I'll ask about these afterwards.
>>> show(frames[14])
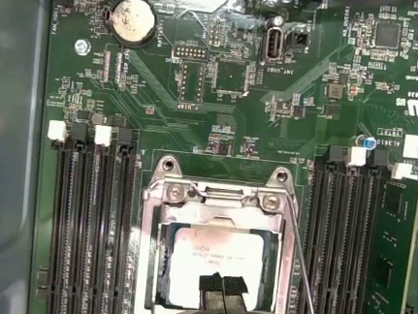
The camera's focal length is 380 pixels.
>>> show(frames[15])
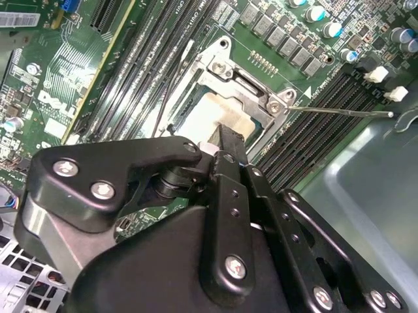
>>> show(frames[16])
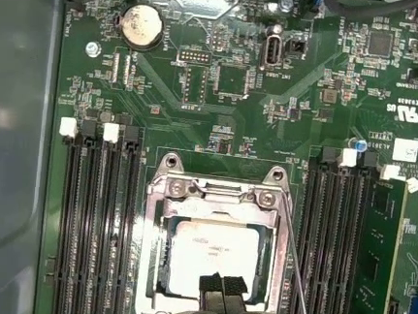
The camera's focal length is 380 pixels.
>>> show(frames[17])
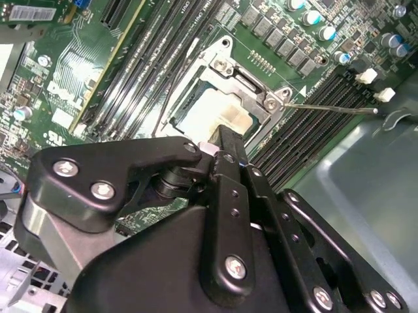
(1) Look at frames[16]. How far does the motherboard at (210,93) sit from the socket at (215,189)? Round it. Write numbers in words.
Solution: Five centimetres
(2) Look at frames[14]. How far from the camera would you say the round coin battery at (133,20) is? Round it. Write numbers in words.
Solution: Eighteen centimetres
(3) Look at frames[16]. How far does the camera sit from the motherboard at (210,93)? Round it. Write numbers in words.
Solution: Twenty centimetres
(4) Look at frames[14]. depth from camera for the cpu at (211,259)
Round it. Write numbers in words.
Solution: Nineteen centimetres
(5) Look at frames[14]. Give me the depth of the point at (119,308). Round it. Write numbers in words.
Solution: Nineteen centimetres
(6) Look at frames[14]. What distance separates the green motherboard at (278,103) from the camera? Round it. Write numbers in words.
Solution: Nineteen centimetres
